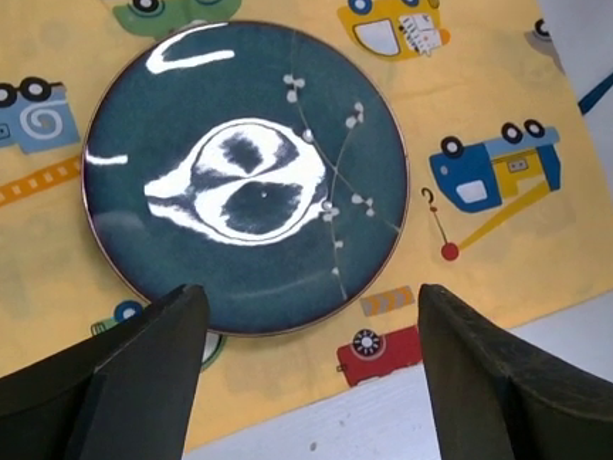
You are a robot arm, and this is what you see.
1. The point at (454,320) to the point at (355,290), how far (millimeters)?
around 257 mm
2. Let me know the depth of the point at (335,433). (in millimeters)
around 377 mm
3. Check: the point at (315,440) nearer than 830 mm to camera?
yep
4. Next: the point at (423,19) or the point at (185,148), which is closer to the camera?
the point at (185,148)
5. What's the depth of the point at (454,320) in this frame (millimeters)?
around 110 mm
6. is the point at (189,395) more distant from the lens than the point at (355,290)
nope
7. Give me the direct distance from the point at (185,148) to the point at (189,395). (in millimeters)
around 271 mm
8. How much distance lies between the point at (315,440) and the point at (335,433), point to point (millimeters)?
around 14 mm
